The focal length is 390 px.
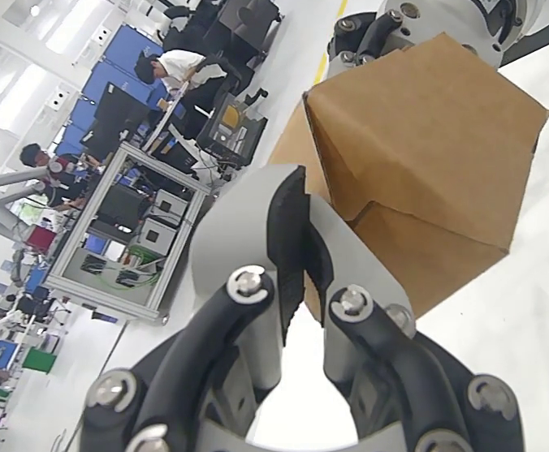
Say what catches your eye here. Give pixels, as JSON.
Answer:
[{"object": "carton", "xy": [428, 159]}]

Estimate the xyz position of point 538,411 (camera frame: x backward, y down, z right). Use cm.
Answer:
(-29.3, 14.7, 20.8)

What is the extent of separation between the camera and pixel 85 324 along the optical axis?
18.184ft

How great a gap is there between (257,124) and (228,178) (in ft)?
1.67

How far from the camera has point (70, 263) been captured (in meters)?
2.84

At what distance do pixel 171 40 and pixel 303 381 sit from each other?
3889 mm

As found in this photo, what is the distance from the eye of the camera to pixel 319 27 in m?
3.10

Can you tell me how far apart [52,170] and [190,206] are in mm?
1125

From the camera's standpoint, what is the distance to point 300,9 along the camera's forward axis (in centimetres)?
385.2

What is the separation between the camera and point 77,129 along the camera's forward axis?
664.8 centimetres

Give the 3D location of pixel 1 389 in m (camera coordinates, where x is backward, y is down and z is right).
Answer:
(-7.597, 3.109, -5.184)

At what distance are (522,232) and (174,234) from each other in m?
2.92

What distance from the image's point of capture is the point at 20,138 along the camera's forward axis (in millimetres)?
7424

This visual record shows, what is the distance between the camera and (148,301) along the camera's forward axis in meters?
2.98

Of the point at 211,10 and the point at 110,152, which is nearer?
the point at 110,152

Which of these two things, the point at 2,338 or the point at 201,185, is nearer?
the point at 201,185

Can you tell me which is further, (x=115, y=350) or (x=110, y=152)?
(x=115, y=350)

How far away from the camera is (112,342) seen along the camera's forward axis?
3989mm
